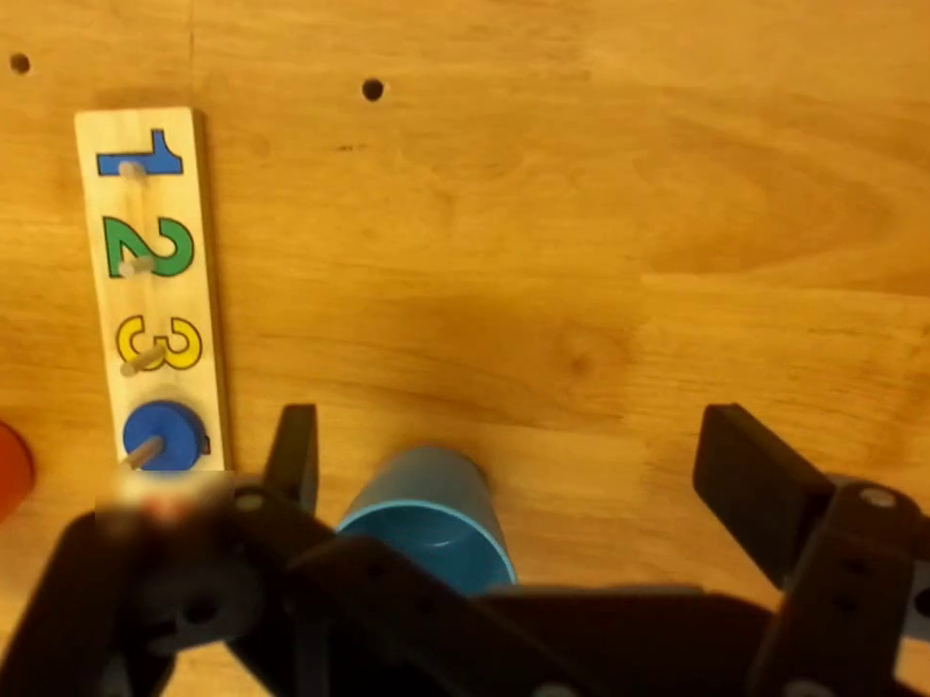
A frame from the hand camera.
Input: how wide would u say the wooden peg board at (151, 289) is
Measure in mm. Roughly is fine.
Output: 57 millimeters.
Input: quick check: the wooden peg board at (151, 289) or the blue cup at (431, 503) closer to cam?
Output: The blue cup.
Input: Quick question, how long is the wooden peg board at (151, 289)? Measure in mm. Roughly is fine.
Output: 167 millimeters.
